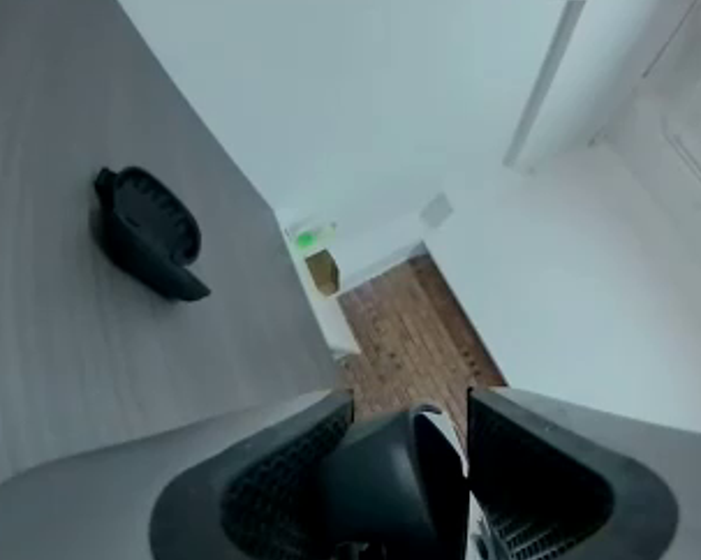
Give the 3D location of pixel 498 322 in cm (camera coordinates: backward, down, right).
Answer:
(-174.1, 24.3, 77.0)

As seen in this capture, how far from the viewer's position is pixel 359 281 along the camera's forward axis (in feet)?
6.751

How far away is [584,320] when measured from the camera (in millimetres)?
1642

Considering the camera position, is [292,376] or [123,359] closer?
[123,359]

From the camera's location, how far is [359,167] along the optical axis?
4.167 feet

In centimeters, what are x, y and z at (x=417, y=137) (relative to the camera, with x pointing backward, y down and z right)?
(-122.5, -53.8, 24.6)

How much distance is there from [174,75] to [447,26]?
0.710 m

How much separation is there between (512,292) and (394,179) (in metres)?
0.908

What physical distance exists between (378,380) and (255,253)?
1.306m

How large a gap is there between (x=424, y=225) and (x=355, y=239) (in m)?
0.400

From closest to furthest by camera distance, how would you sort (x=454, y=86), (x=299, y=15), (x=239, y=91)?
(x=299, y=15) < (x=239, y=91) < (x=454, y=86)

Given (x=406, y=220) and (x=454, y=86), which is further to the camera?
(x=406, y=220)

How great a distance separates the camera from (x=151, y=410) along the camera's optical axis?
25.5 cm

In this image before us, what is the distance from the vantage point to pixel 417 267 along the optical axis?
2.036m

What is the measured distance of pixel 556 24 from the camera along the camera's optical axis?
2.809 ft

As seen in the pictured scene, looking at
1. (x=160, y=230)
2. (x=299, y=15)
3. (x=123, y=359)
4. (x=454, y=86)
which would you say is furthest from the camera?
(x=454, y=86)

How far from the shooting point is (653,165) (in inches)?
60.56

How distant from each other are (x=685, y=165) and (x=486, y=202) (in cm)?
120.9

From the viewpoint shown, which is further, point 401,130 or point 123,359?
point 401,130

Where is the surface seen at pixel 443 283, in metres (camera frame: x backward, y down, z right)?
(-1.980, 0.028, 0.533)

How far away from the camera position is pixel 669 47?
1037mm

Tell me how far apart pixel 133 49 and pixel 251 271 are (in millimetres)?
472

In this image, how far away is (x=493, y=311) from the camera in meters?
1.755
